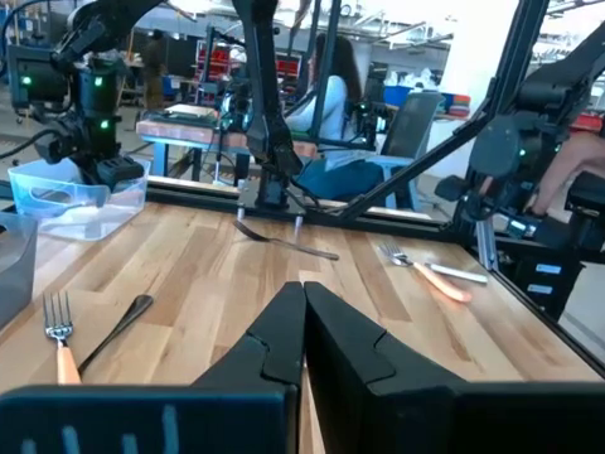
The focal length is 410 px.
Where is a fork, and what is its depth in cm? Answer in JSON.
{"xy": [58, 328], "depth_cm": 37.8}
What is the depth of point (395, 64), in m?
4.122
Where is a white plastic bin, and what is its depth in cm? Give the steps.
Pixel: (78, 212)
Endpoints: (14, 198), (143, 201)
Size in pixels = sqrt((143 - 14)**2 + (201 - 198)**2) = 129 px
Actual size ~ 19.3 cm
Distance from the camera = focal length * actual size / size in pixels = 410 * 19.3 / 129 = 61.3 cm
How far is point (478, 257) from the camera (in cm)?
71.4
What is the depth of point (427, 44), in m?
4.004
